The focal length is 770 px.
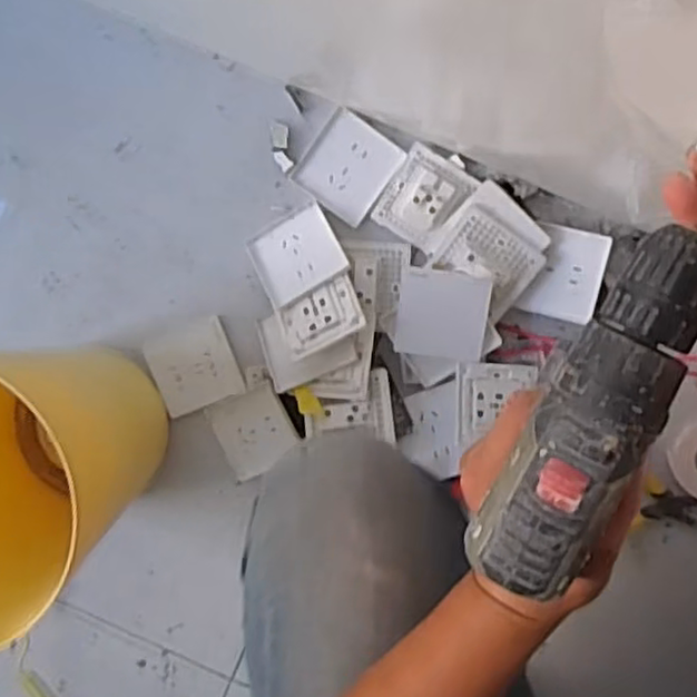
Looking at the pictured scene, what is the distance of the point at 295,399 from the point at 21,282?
0.321 meters

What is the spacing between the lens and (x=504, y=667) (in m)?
0.395

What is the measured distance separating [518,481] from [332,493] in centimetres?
17.5

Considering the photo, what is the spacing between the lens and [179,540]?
824mm

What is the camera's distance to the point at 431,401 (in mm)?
761

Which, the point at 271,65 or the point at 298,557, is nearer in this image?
the point at 298,557

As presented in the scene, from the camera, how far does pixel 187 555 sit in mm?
825

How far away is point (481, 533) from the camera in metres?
0.340

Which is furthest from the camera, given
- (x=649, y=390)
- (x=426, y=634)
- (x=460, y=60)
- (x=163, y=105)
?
(x=163, y=105)

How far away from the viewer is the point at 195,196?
78.6 cm

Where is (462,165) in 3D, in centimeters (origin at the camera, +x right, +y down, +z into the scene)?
(11.0, -17.7, 73.9)

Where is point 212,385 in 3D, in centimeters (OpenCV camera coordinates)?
(-14.1, 3.9, 79.4)

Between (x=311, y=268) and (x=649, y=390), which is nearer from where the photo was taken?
(x=649, y=390)

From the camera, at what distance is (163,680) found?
839 mm

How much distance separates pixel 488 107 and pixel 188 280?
1.129 feet

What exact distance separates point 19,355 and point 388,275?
14.20 inches

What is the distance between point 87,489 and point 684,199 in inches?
25.61

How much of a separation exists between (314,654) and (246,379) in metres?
0.377

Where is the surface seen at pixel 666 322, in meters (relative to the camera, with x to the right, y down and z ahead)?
(0.129, -0.011, 0.309)

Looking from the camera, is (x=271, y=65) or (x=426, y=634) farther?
(x=271, y=65)

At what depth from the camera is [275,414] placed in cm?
77.1

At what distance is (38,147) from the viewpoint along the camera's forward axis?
79.2cm

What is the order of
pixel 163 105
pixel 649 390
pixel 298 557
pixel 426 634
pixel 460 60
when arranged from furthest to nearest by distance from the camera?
pixel 163 105, pixel 460 60, pixel 298 557, pixel 426 634, pixel 649 390
